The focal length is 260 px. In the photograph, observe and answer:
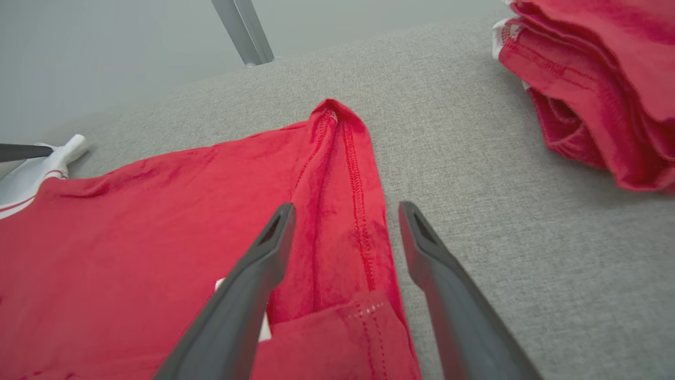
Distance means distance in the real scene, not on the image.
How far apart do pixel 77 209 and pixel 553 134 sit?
1.112 ft

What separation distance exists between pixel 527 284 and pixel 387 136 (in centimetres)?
11.6

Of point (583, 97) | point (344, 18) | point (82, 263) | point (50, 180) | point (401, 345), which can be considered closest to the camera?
point (401, 345)

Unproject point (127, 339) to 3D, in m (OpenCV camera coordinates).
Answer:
(-0.113, 0.082, 0.136)

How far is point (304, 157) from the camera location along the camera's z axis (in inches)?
6.89

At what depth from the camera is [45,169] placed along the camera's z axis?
236 mm

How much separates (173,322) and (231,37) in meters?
0.59

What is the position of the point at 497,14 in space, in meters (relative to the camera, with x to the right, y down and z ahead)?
(0.172, -0.187, 0.271)

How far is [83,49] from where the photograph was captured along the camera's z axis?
550 millimetres

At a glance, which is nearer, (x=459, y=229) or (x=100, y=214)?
(x=459, y=229)

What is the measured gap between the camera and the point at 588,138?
12.0cm

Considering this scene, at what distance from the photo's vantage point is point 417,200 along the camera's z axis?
0.15m

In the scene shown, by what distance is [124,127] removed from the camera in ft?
0.92

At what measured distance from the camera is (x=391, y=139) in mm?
180

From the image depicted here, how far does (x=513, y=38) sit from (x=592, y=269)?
154mm

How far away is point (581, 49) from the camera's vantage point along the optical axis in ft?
0.42

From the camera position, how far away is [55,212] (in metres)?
0.20

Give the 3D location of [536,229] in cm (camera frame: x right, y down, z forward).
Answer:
(10.0, 2.0, 12.8)

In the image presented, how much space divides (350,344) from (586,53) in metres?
0.18

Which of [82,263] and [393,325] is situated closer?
[393,325]

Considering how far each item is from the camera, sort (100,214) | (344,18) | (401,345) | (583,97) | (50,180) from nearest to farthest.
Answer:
(401,345) → (583,97) → (100,214) → (50,180) → (344,18)

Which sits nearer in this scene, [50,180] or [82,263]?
[82,263]

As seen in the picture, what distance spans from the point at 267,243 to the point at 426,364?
85mm
